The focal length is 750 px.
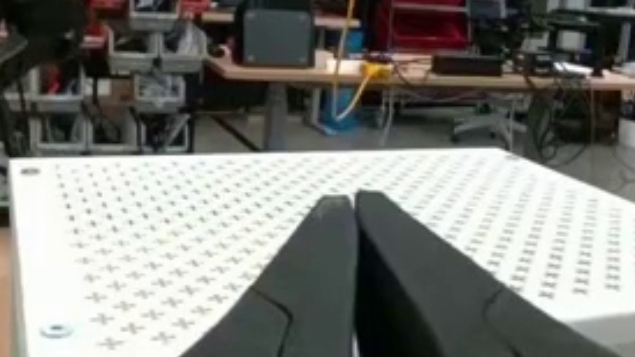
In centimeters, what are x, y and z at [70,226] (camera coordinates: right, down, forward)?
(-10.4, 2.0, 31.4)

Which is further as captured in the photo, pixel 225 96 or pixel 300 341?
pixel 225 96

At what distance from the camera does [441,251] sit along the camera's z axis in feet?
0.279

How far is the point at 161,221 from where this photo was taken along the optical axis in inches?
13.04

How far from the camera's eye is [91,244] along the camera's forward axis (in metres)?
0.298

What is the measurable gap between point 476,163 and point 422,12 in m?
4.362

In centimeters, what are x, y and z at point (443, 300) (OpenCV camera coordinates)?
(1.2, 1.1, 7.3)

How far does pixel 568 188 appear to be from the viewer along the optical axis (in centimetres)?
43.5

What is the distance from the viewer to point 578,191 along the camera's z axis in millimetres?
431

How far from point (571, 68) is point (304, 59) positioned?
3.742 ft

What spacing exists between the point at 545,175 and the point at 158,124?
206.1 cm

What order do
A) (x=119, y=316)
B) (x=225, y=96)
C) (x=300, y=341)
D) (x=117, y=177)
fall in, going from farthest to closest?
(x=225, y=96)
(x=117, y=177)
(x=119, y=316)
(x=300, y=341)

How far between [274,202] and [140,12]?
6.388 feet

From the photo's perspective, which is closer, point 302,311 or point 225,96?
point 302,311

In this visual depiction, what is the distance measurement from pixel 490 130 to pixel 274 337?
369.3cm

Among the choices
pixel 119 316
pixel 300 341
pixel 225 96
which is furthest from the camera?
pixel 225 96

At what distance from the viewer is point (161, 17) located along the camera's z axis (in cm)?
218.8

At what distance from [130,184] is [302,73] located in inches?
77.97

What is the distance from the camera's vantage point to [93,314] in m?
0.246

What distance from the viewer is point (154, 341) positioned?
234 mm

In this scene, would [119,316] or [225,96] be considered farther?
[225,96]

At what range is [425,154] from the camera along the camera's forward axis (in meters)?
0.487

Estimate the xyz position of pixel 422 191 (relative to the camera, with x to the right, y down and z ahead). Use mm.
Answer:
(55, 6, 408)
